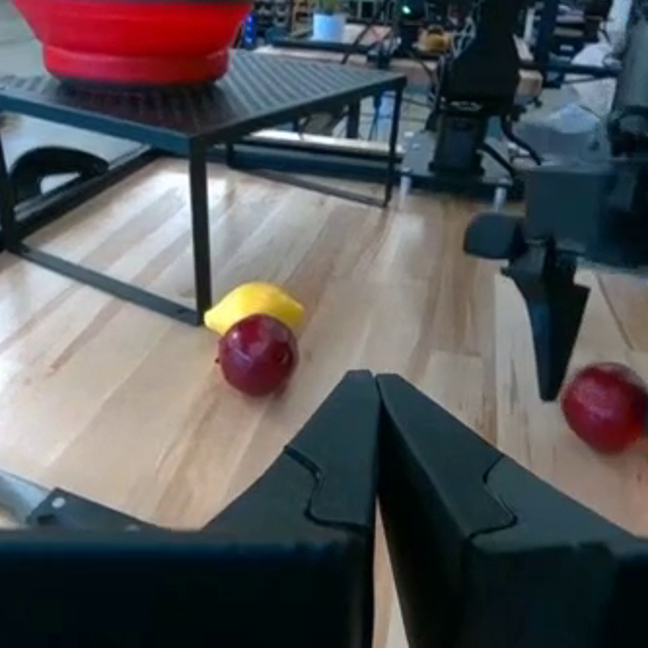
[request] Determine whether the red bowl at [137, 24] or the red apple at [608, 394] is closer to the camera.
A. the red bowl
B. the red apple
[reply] B. the red apple
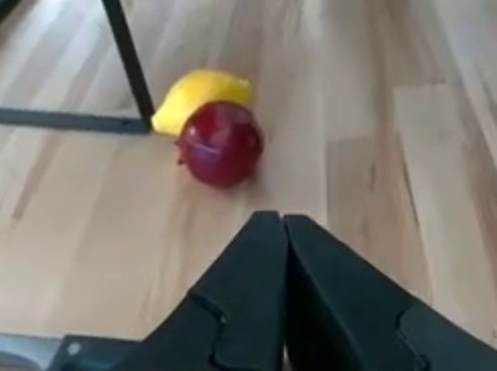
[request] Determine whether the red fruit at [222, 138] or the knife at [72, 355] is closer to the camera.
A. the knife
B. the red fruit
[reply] A. the knife
